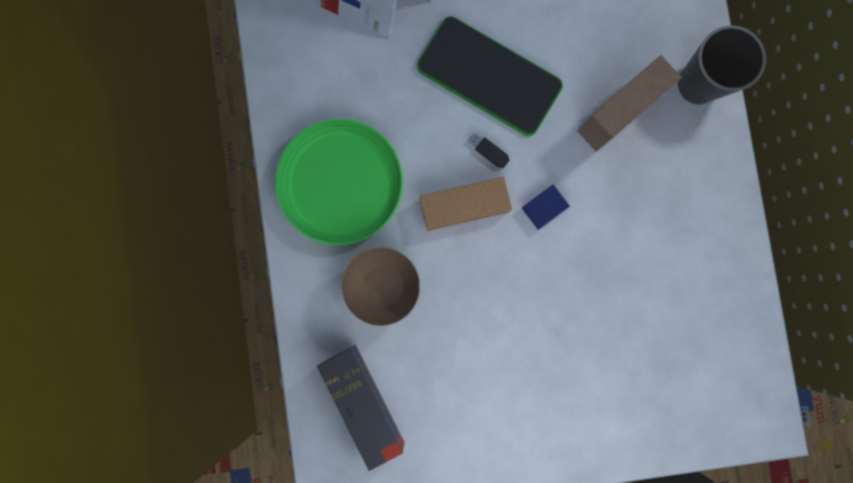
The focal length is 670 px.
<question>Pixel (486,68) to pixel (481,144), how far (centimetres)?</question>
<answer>9</answer>
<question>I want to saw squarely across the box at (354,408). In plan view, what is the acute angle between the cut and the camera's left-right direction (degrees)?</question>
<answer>25</answer>
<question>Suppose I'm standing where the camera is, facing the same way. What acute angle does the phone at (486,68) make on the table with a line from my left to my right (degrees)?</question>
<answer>31</answer>
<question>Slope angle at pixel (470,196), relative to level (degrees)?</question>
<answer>0</answer>
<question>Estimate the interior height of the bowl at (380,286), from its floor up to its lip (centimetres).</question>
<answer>4</answer>
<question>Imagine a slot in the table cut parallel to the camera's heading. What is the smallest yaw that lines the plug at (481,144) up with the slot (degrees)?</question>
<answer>50</answer>
